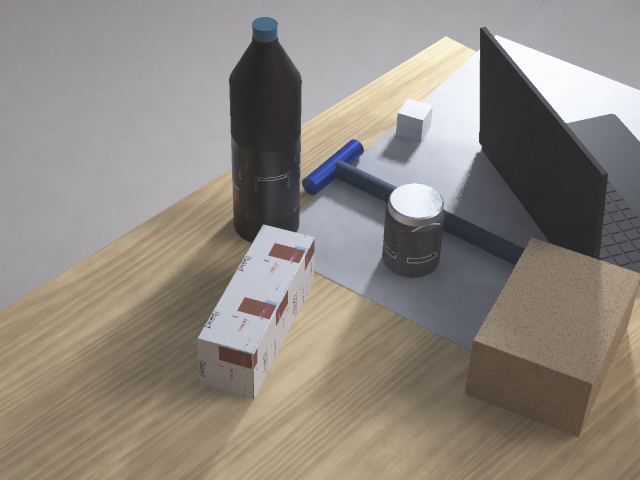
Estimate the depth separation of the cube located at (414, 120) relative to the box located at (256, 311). 0.35m.
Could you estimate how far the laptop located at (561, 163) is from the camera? 1.53m.
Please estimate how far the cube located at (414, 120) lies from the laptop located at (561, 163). 0.31m.
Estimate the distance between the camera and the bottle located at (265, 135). 1.51m.
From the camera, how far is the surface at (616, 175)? 1.74m.
